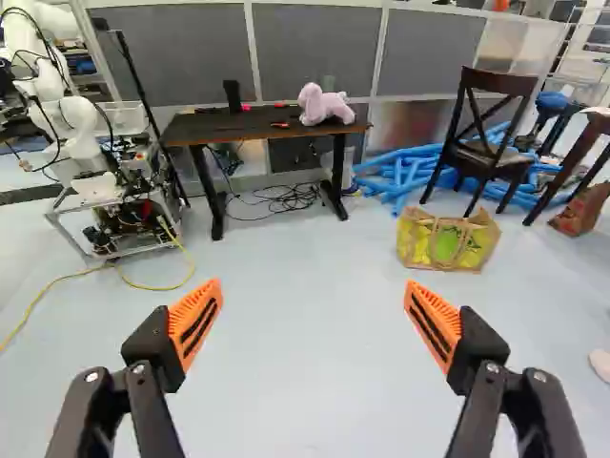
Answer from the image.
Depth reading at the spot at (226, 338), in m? 1.00 meters
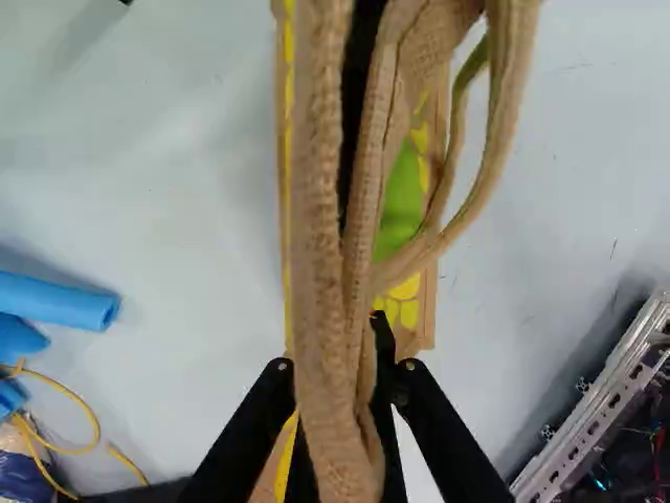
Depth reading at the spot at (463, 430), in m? 0.10 meters
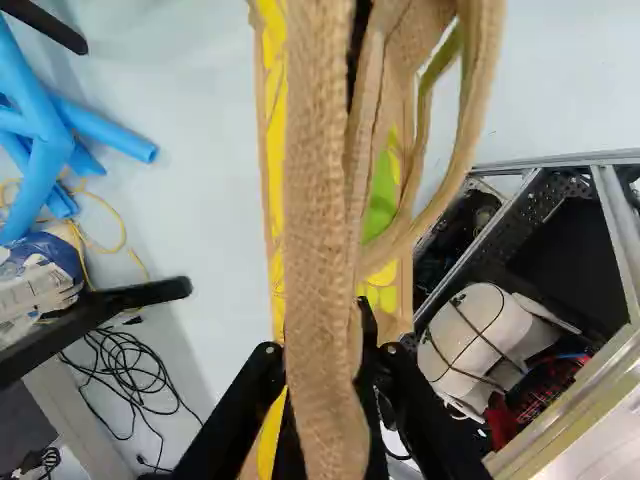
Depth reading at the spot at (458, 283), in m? 0.40 meters
